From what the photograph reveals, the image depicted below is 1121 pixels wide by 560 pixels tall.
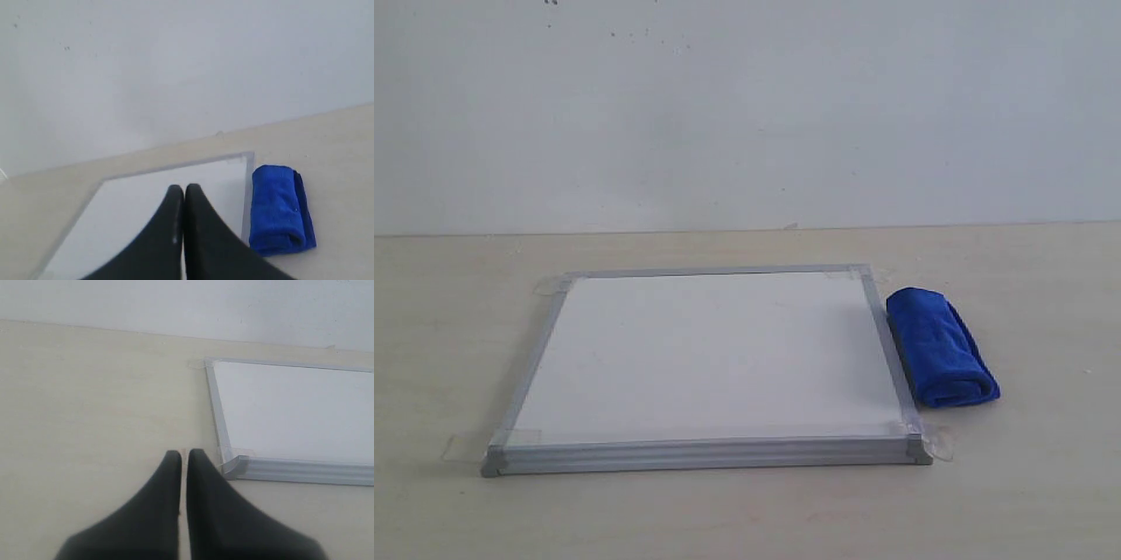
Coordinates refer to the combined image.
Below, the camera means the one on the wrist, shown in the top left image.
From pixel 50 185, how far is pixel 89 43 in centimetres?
44.6

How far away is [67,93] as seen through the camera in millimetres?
761

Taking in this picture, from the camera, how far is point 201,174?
2.002 feet

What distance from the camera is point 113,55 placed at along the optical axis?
66.8 cm

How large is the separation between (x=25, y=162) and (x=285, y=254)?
876 mm

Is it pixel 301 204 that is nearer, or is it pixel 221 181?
pixel 301 204

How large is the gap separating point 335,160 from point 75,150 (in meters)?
0.691

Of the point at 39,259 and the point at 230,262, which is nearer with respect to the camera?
the point at 230,262

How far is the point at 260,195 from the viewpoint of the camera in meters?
0.445

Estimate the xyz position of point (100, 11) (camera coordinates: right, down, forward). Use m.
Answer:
(-0.183, -0.248, 0.619)

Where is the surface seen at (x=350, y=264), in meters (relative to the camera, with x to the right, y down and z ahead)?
(0.194, 0.162, 0.343)

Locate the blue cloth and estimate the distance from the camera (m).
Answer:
[279,210], 0.406 m

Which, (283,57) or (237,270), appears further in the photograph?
(283,57)

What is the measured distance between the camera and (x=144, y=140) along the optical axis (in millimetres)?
781

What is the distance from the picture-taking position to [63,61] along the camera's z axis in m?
0.711

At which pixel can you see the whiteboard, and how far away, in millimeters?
[146, 199], 611 millimeters

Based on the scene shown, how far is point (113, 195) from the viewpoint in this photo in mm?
676

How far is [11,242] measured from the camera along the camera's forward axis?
2.187ft
